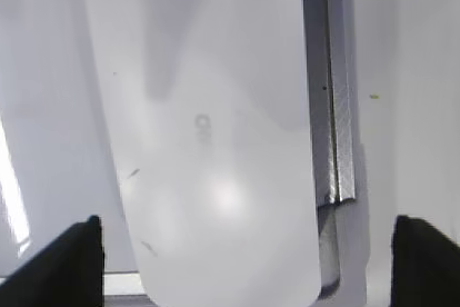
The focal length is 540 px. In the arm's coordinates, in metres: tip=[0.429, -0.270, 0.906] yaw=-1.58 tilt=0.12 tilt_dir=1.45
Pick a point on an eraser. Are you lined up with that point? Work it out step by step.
Eraser: at (202, 107)
Where the gripper would land: (258, 169)
Gap right in the picture ~ -0.016 m
Gap up in the picture ~ 0.018 m
Picture right, in the arm's axes = (cos(yaw), sin(yaw)) = (cos(-1.58), sin(-1.58)) = (-0.009, -1.000)
Picture up, in the arm's axes = (-sin(yaw), cos(yaw)) = (1.000, -0.009)
Move = gap right * picture right + gap up * picture up = -0.016 * (-0.009, -1.000) + 0.018 * (1.000, -0.009) = (0.018, 0.016) m
Goal = tip + move = (0.429, -0.270) + (0.018, 0.016) = (0.447, -0.254) m
Length of the move = sqrt(0.018**2 + 0.016**2) = 0.024 m
Lined up (within 0.02 m)? 0.024 >= 0.02, so no
